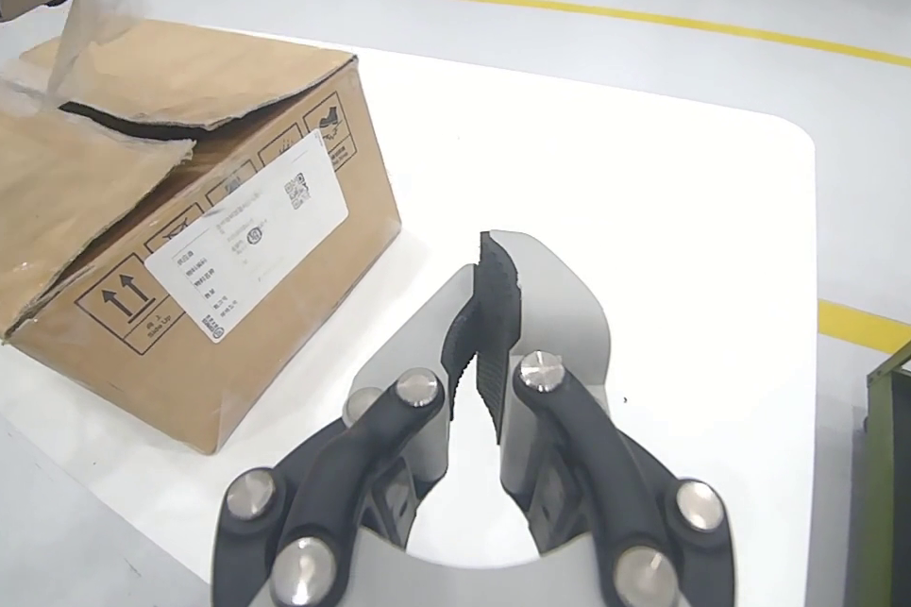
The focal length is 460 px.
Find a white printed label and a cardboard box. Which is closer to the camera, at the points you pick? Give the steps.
White printed label: at (219, 269), depth: about 26.3 cm
Cardboard box: at (160, 238), depth: about 22.6 cm
Compare the depths: 22.6 < 26.3
Closer to the camera: cardboard box
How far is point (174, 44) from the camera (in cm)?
32.9
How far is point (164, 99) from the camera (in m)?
0.276
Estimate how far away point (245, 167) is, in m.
0.257
